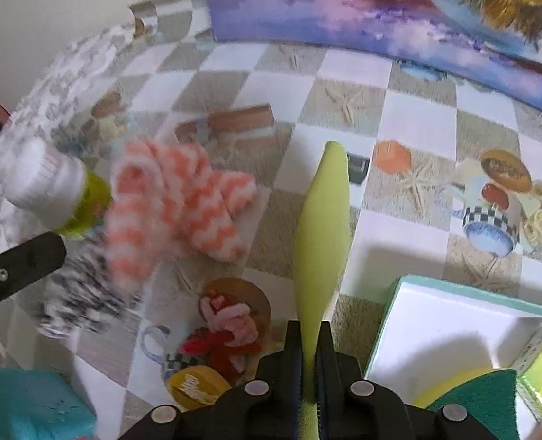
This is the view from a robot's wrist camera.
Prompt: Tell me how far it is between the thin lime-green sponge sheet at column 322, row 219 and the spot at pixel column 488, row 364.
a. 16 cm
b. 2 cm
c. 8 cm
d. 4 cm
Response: a.

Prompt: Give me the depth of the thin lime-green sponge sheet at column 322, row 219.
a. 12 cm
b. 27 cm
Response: a.

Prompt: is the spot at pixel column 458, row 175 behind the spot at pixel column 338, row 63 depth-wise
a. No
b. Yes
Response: a.

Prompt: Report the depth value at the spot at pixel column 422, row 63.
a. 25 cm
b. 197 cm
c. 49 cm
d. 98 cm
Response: a.

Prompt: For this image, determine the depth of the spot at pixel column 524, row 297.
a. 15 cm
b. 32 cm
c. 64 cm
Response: a.

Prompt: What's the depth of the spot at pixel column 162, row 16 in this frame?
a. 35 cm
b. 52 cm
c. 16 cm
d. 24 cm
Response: a.

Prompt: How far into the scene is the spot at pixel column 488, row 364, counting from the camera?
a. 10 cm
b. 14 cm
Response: b.

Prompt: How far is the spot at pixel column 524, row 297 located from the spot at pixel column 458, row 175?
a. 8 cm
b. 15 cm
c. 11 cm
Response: c.

